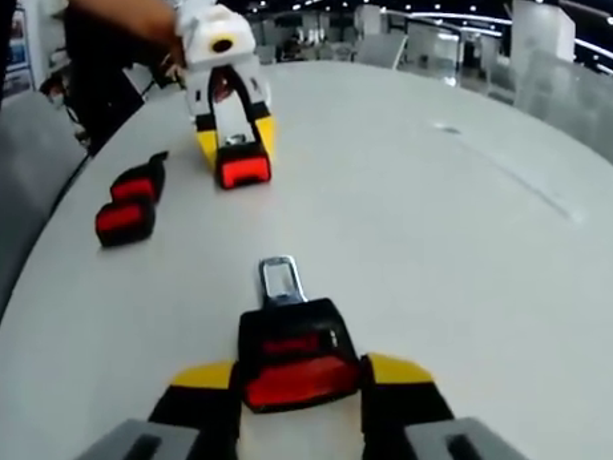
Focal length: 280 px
> Which of these is closer to the viewer: the surface at (468, 335) or the surface at (124, 277)?
surface at (468, 335)
> I need the actual distance from the surface at (478, 213) to the surface at (487, 100), not the on-screen one. Answer in cm. Number only.
82.7
> Of the two, the surface at (487, 100) and the surface at (181, 323), which one is farther back?
surface at (487, 100)
> Tell which is farther away: the surface at (173, 330) or the surface at (478, 213).
surface at (478, 213)
> Taking depth into account, what's the distance between the surface at (468, 335) and the surface at (124, 277)? Answer in cm. Number only.
23.1
